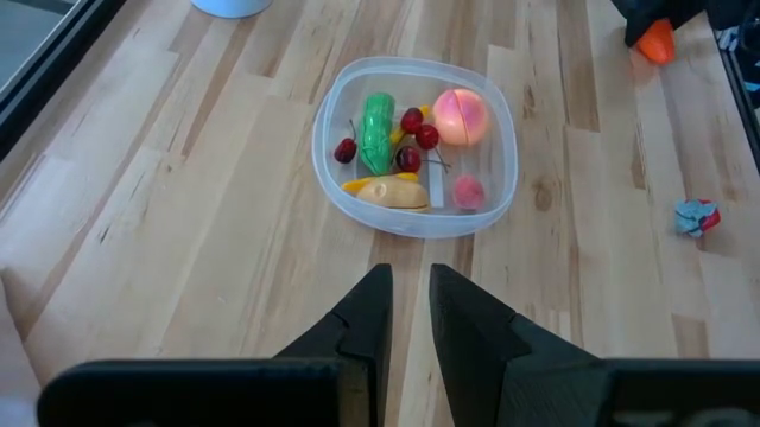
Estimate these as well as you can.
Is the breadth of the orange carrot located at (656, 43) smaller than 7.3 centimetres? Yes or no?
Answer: Yes.
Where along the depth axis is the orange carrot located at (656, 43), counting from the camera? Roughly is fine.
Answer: Approx. 48 centimetres.
